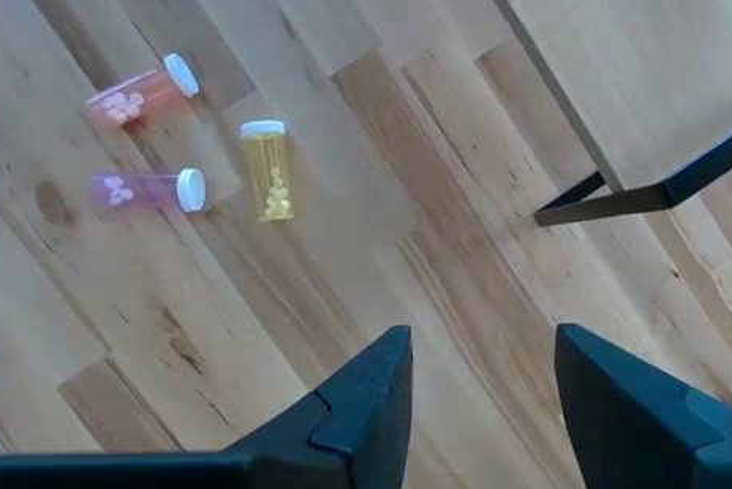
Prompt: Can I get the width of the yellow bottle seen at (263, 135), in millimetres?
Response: I'd estimate 26 millimetres.

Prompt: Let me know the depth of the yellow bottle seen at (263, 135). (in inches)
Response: I'd say 13.3 inches.

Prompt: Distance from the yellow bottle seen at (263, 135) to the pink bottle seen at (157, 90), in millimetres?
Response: ~76 millimetres

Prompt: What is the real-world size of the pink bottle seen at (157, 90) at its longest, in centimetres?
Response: Somewhere around 7.3 centimetres.

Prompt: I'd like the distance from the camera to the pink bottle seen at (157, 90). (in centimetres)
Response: Maybe 33.6 centimetres.

